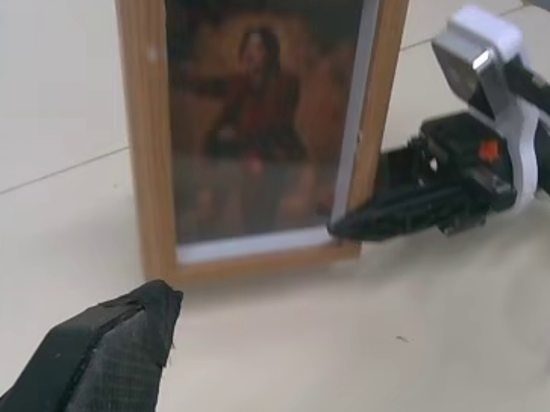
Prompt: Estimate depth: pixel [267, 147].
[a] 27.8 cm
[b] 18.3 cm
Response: a

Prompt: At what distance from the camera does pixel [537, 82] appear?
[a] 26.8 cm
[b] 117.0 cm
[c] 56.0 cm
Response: a

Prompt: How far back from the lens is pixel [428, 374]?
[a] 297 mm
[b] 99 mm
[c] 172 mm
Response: a

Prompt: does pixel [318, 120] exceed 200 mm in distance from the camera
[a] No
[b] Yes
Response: b

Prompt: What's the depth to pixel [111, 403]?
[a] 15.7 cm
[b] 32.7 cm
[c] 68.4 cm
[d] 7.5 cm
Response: d

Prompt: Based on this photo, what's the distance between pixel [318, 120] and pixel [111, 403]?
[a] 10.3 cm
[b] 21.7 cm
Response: b

